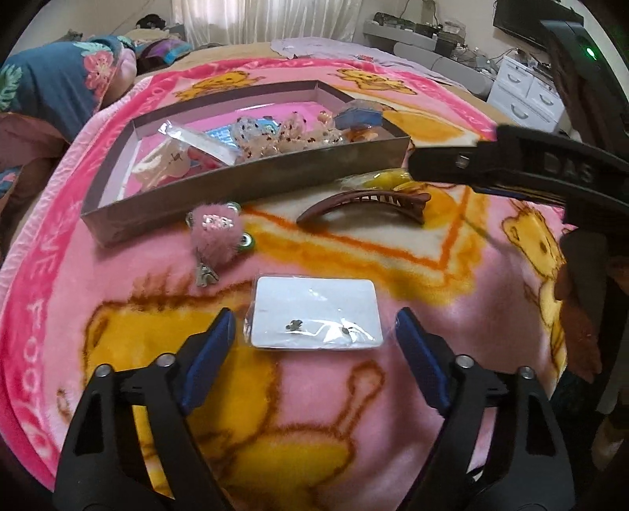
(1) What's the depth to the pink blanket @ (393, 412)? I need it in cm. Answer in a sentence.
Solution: The estimated depth of the pink blanket @ (393, 412) from the camera is 10.0 cm.
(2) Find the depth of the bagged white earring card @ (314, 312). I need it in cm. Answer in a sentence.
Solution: The camera is separated from the bagged white earring card @ (314, 312) by 11.9 cm.
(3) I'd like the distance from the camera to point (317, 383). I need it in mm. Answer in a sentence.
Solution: The depth of point (317, 383) is 106 mm.
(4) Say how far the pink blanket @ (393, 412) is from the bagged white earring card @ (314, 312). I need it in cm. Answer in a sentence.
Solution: The distance from the pink blanket @ (393, 412) to the bagged white earring card @ (314, 312) is 6.9 cm.
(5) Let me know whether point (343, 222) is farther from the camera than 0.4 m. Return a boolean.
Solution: False
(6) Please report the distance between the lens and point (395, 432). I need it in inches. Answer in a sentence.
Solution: The range from the camera to point (395, 432) is 3.7 in.
